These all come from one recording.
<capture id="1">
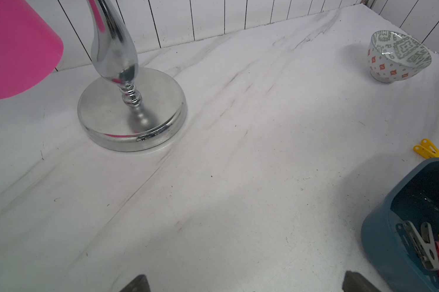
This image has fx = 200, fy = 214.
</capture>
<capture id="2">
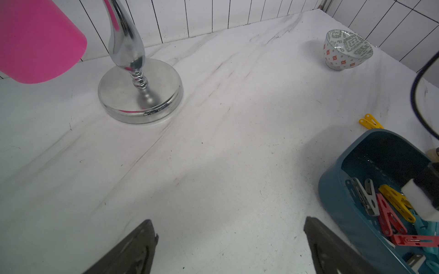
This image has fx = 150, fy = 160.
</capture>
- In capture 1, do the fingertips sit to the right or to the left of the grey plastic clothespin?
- Left
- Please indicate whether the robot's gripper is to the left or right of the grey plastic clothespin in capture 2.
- Left
